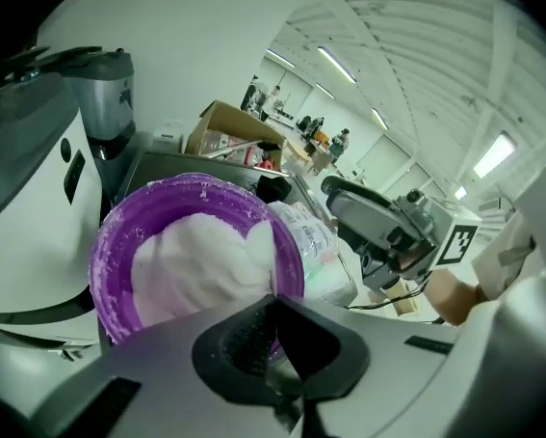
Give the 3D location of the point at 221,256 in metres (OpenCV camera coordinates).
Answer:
(-0.060, 0.044, 0.164)

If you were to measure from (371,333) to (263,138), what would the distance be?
109.3 centimetres

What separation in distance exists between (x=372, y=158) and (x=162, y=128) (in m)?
5.989

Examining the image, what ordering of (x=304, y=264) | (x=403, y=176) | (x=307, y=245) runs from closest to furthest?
(x=304, y=264), (x=307, y=245), (x=403, y=176)

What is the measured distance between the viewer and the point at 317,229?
1.169ft

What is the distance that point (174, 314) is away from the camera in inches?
4.60

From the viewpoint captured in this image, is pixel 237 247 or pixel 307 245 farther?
pixel 307 245

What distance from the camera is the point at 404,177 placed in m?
3.771

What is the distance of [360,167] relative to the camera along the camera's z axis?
191.41 inches

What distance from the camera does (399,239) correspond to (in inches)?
4.59

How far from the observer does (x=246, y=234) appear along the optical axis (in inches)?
7.53

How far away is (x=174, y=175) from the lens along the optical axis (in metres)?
0.332

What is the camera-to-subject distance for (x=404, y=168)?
3707 millimetres

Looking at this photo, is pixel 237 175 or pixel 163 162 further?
pixel 237 175

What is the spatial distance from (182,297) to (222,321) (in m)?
0.086

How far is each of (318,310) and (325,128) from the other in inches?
248.69

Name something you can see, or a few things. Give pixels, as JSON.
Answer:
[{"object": "powder-heaped purple tub", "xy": [102, 263]}]

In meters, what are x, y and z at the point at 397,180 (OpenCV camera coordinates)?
(4.182, -1.313, 3.978)
